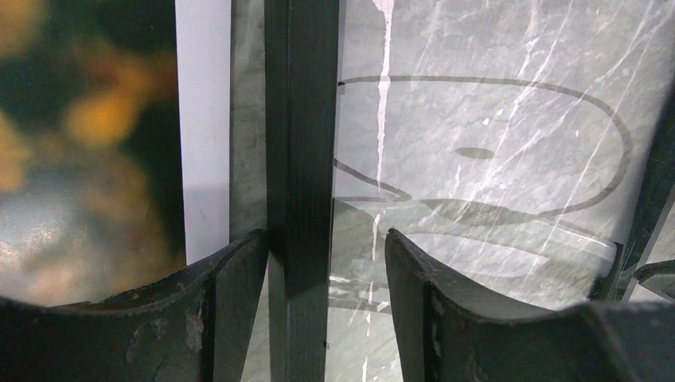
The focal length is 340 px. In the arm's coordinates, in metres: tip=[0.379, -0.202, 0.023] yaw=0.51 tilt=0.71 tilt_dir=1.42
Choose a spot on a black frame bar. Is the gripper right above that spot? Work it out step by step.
Black frame bar: pixel (301, 20)
Going straight down, the gripper lands at: (322, 233)
Offset right in the picture: about -0.009 m
Offset up in the picture: about 0.083 m
Picture right, in the arm's axes = (cos(yaw), sin(yaw)) = (cos(0.51), sin(0.51)) = (0.873, 0.488)
Picture up, in the arm's axes = (-sin(yaw), cos(yaw)) = (-0.488, 0.873)
Move = offset right * picture right + offset up * picture up = -0.009 * (0.873, 0.488) + 0.083 * (-0.488, 0.873) = (-0.048, 0.068) m
Goal = tip + move = (0.379, -0.202) + (-0.048, 0.068) = (0.331, -0.134) m
Distance to move = sqrt((-0.048)^2 + 0.068^2) = 0.083 m
Lined up (within 0.02 m)? 0.083 >= 0.02, so no
